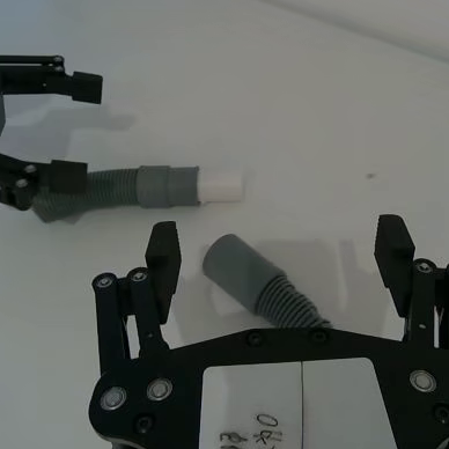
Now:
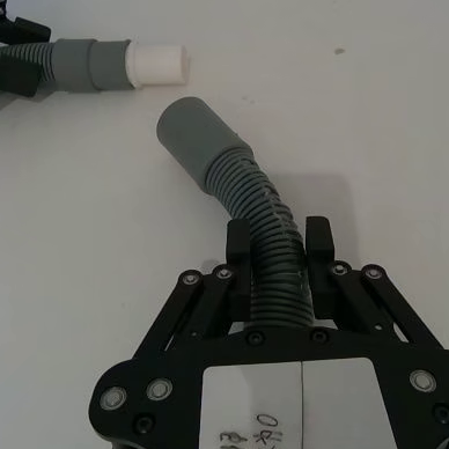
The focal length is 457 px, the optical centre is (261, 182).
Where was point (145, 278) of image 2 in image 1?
hidden
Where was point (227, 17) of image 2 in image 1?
[275, 141]
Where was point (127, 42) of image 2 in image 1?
[197, 168]
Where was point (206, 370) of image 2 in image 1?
on the gripper
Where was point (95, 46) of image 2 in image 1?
[171, 172]
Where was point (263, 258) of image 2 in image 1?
hidden
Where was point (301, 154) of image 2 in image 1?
[341, 270]
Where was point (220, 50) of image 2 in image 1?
[270, 171]
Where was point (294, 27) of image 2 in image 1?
[333, 153]
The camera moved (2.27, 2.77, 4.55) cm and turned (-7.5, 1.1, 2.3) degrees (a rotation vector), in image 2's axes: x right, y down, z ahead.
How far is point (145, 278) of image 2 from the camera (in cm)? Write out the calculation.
Same point in image 1: hidden, so can't triangulate
Depth by eye ~ 19.1 cm
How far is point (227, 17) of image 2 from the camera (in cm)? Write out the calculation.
Same point in image 1: (275, 141)
Lens distortion: small
Corrected for the turn = (275, 141) rotated by (7.5, -1.1, -2.3) degrees = (264, 79)
Parallax in y = 79 - 17 = 62 px
Pixels from centre = 79 - 182 = -103 px
Depth = (focal length * move down - pixels from centre * move ahead) / parallax = (457 * 2.77 - (-103) * 4.55) / 62 = (1265.89 - (-468.65)) / 62 = 1734.54 / 62 = 28.0 cm
